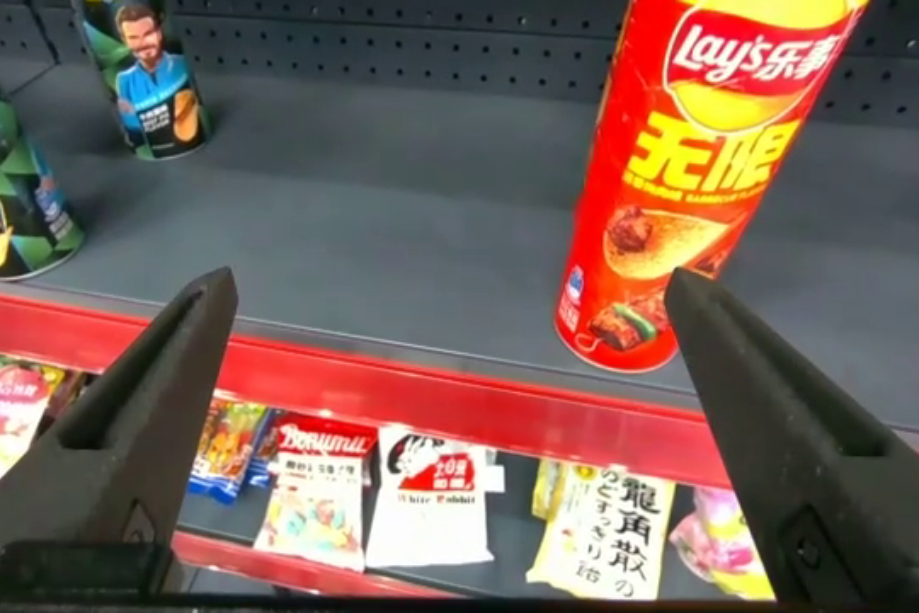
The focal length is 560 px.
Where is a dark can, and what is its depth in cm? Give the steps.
Location: (131, 45)
Edge pixels: (107, 86), (182, 55)
Size in pixels = √((182 - 107)² + (86 - 55)²) = 81 px
Real size ≈ 5.5 cm
Depth = focal length · real size / size in pixels = 560 · 5.5 / 81 = 38.0 cm
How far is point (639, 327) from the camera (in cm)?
25.2
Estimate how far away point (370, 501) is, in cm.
65.0
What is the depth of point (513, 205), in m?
0.380
